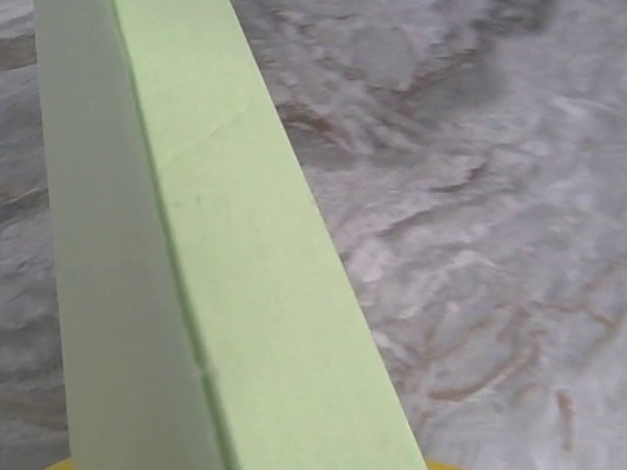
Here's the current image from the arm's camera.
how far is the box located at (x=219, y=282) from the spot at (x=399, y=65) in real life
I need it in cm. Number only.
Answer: 29.5
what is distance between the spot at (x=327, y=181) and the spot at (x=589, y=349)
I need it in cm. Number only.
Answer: 12.8
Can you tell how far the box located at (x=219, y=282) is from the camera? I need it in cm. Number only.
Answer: 7.6
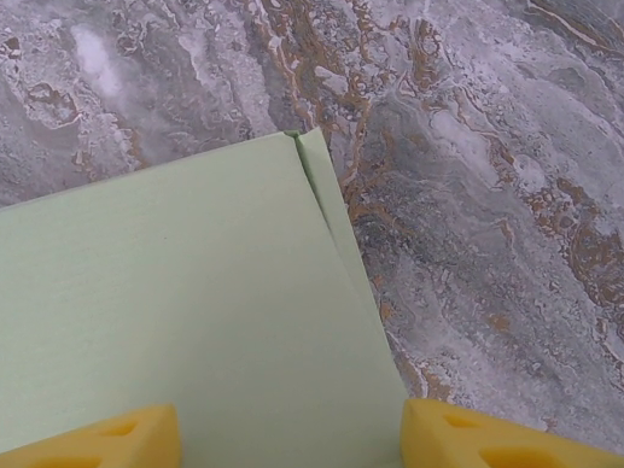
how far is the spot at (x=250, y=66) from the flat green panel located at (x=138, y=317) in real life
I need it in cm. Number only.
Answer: 12.6
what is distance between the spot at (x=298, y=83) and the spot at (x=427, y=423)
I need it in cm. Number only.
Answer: 15.5
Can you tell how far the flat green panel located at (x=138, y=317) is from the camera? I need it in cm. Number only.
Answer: 11.0
